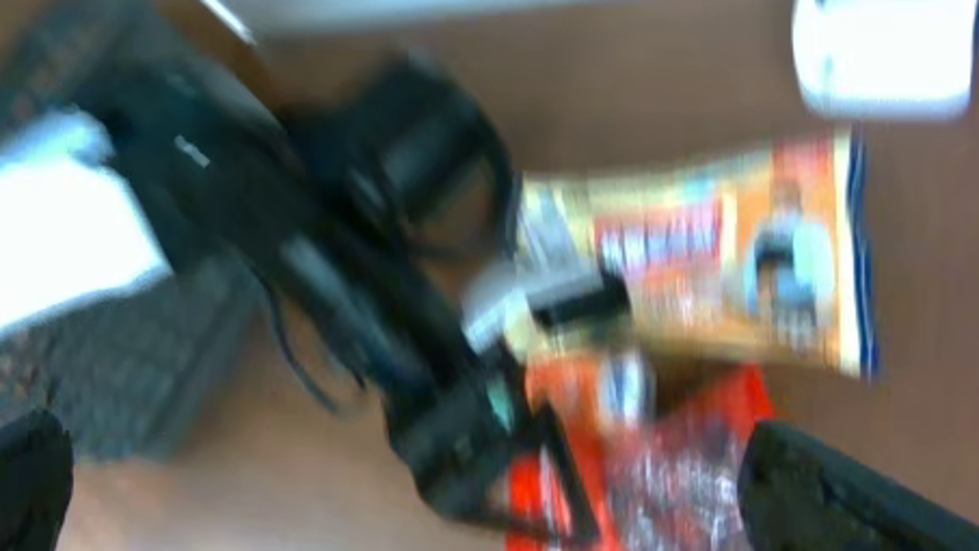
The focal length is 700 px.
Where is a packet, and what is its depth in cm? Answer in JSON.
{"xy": [727, 236], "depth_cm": 41.0}
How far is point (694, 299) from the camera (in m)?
0.41
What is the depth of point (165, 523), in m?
0.61
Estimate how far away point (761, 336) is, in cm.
37.9
